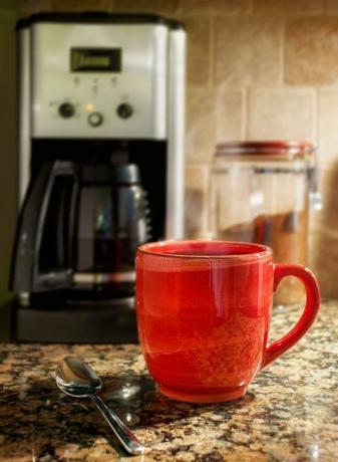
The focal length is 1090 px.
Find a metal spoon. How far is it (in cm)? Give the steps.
Pixel: (89, 388)
Edge pixels: (62, 361), (140, 453)
Apparent span = sqrt((140 - 62)^2 + (453 - 361)^2) = 121 px
Actual span: about 9.4 cm
Depth = focal length * actual span / apparent span = 1090 * 9.4 / 121 = 84.7 cm
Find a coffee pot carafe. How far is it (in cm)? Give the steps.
Pixel: (80, 232)
Edge pixels: (35, 302), (124, 164)
Apparent span = sqrt((124 - 35)^2 + (302 - 164)^2) = 164 px
Actual span: about 15.8 cm
Depth = focal length * actual span / apparent span = 1090 * 15.8 / 164 = 105.0 cm
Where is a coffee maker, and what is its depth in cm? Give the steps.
Pixel: (95, 167)
Edge pixels: (71, 338), (113, 16)
Apparent span = sqrt((113 - 71)^2 + (338 - 16)^2) = 325 px
Actual span: about 32.1 cm
Depth = focal length * actual span / apparent span = 1090 * 32.1 / 325 = 107.7 cm
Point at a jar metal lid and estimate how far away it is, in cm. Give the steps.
Pixel: (267, 149)
Edge pixels: (216, 148), (315, 149)
Apparent span = sqrt((315 - 216)^2 + (149 - 148)^2) = 99 px
Actual span: about 10.6 cm
Depth = focal length * actual span / apparent span = 1090 * 10.6 / 99 = 116.7 cm
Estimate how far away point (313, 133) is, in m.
1.260
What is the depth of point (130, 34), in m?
1.072
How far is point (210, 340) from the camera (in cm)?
80.4
